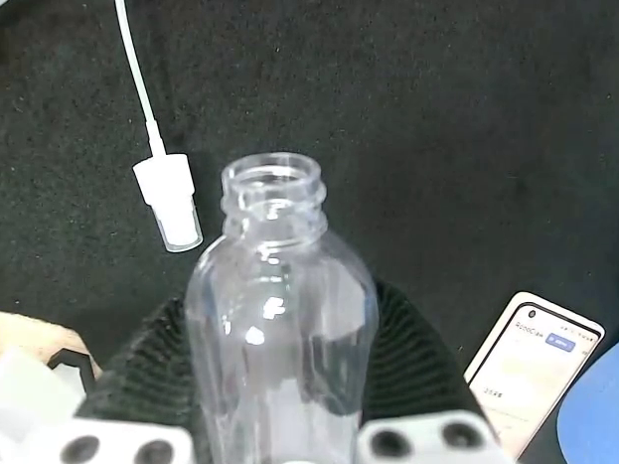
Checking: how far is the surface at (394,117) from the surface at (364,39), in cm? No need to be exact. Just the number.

4

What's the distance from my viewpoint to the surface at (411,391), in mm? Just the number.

89

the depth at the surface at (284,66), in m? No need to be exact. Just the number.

0.21

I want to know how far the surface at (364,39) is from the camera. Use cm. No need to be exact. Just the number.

21

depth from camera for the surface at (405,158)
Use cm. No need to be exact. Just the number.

23

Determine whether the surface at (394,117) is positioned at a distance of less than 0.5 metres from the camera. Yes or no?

Yes.

